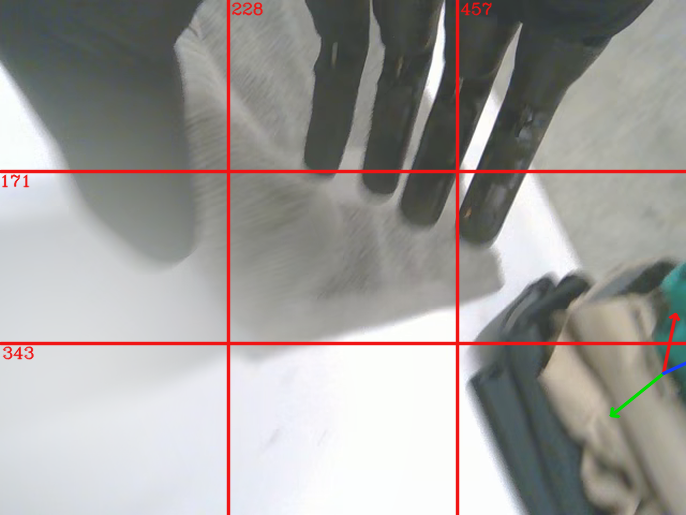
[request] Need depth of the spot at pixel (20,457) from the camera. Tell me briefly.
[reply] 11.1 cm.
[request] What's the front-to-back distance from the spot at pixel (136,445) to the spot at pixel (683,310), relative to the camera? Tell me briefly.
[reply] 9.2 cm behind.
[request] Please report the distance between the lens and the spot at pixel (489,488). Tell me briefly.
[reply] Close to 24.5 cm.
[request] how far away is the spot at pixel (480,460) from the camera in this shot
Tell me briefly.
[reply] Roughly 24.9 cm from the viewpoint.
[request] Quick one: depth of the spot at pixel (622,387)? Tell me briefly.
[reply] Its depth is about 22.4 cm.
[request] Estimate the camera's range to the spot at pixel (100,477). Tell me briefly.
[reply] Depth: 12.0 cm.
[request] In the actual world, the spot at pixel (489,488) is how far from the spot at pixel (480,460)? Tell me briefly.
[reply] Approximately 1.6 cm.
